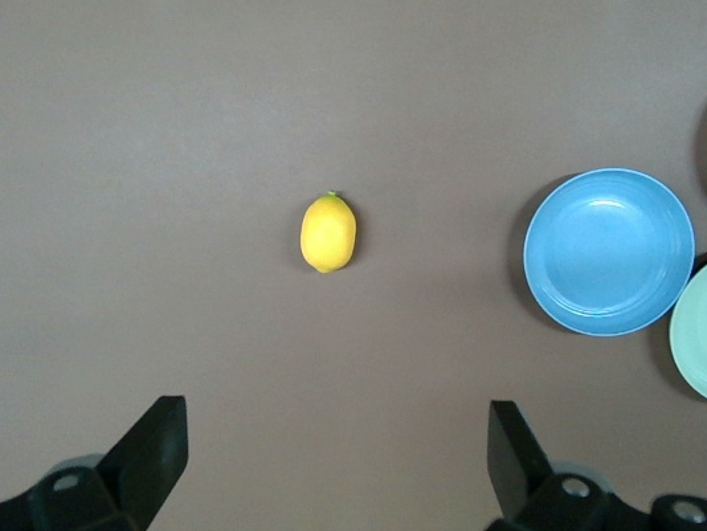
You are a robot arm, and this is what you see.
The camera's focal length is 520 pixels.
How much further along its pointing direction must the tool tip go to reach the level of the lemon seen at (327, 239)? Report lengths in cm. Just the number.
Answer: 40.5
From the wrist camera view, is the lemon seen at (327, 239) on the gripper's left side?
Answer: yes
